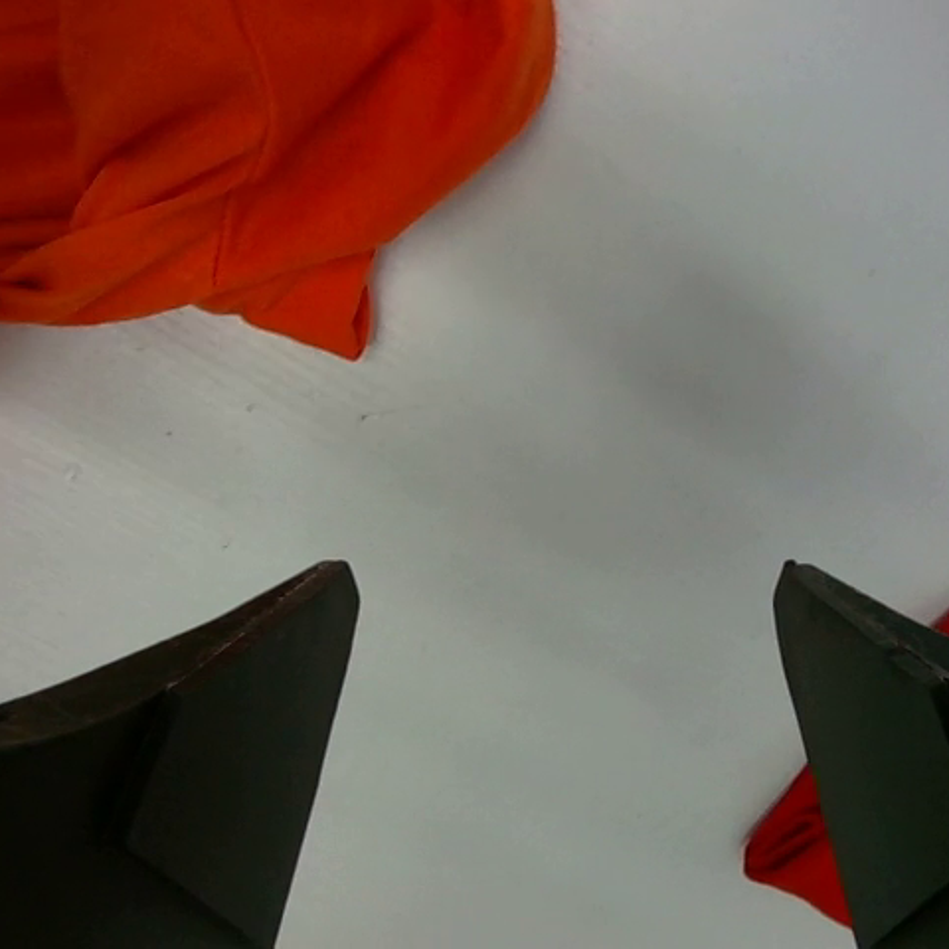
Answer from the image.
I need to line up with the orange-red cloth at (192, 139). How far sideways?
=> 8.9 centimeters left to line up with the orange-red cloth at (192, 139).
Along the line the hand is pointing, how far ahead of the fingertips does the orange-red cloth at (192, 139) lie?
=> About 9.8 centimeters along the axis.
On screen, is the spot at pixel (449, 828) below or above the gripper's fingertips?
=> The spot at pixel (449, 828) appears below the gripper's fingertips in the picture.
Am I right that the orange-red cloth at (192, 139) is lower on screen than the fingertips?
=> No.
